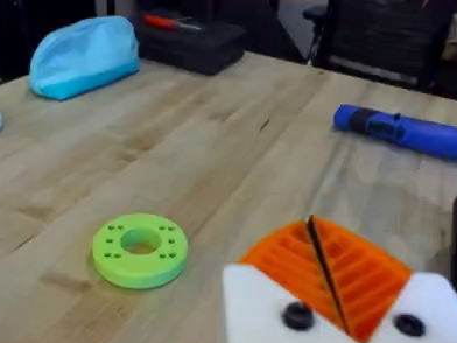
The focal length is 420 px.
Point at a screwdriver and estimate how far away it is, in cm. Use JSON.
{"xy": [442, 140], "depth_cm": 59.9}
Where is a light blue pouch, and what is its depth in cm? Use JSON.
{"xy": [84, 57], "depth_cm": 69.0}
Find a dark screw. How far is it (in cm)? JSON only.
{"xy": [296, 314], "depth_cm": 11.0}
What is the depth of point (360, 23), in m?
1.64
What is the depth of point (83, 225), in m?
0.44
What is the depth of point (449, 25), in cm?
150.2
